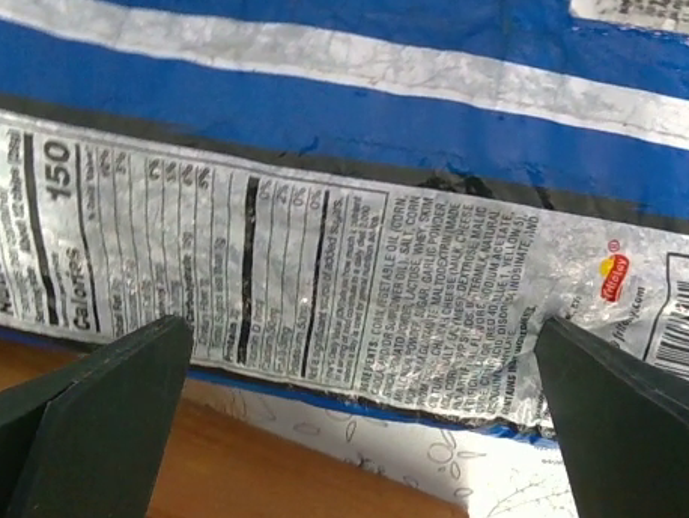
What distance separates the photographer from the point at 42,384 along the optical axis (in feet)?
0.332

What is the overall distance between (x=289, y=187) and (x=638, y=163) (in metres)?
0.084

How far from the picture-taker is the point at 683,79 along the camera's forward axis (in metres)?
0.124

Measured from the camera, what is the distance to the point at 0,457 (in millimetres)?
78

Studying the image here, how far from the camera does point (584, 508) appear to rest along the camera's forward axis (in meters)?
0.119

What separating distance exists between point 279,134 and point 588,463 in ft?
0.338

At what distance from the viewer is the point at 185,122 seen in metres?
0.148

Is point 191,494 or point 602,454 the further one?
point 191,494

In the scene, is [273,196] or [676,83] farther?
[273,196]

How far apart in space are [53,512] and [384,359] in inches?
3.50

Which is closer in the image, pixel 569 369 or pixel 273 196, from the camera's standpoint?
pixel 569 369

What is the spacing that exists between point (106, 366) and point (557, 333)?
97 millimetres

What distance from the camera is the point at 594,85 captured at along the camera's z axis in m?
0.128

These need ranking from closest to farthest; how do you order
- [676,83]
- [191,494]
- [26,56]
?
[676,83], [26,56], [191,494]

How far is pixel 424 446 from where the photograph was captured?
0.194 m

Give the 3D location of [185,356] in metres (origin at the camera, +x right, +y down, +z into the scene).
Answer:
(-0.040, 0.025, 0.152)

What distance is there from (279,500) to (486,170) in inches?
4.50

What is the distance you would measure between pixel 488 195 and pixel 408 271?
0.097 feet

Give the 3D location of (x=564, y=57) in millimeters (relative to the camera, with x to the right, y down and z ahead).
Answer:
(50, -46, 130)

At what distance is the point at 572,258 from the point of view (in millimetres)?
140

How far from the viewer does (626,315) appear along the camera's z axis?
0.458ft

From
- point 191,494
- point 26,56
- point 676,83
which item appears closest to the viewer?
point 676,83

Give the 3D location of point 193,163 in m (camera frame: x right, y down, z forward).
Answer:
(-0.039, -0.025, 0.152)
